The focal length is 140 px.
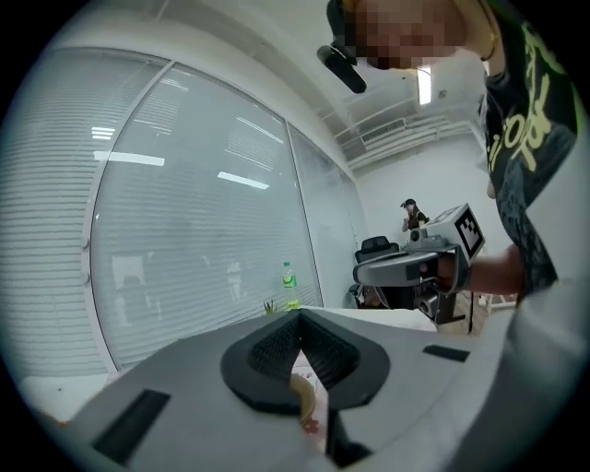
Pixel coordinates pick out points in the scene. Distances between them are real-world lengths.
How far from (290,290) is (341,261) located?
87.7 cm

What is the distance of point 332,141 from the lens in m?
2.319

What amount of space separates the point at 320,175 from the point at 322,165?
25.8 cm

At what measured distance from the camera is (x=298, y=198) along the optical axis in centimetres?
103.6

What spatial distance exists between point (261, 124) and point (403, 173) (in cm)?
298.7

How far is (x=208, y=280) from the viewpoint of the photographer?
469mm

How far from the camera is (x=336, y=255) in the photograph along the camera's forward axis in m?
1.303

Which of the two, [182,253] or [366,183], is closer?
[182,253]

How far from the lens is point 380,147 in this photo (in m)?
2.228

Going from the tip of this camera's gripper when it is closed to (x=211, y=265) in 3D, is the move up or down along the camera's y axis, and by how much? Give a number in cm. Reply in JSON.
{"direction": "down", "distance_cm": 5.1}

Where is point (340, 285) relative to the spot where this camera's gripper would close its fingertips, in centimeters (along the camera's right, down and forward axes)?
(41.3, 39.7, 115.6)

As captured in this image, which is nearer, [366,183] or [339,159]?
[339,159]

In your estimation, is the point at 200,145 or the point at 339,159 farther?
the point at 339,159

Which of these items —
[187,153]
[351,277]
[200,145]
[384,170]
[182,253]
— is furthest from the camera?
[384,170]

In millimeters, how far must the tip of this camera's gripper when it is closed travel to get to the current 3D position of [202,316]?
521

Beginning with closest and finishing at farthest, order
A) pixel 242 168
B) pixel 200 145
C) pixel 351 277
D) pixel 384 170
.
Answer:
pixel 200 145, pixel 242 168, pixel 351 277, pixel 384 170

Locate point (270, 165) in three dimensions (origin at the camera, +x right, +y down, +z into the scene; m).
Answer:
(-0.178, -0.498, 0.872)

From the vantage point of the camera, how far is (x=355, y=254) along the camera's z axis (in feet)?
5.624

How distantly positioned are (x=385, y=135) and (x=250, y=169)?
2.808 metres

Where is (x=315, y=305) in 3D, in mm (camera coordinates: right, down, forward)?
(136, 483, 938)

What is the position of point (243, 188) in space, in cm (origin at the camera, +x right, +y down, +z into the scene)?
(-27.7, -26.2, 67.7)

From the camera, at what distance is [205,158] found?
528mm

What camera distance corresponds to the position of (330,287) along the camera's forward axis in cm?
110.2

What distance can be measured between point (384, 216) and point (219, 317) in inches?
126.15

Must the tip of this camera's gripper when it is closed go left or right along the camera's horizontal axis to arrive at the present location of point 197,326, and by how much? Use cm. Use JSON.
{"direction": "left", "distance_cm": 36.4}

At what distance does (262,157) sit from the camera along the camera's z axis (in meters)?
0.828

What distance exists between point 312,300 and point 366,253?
1.073 m
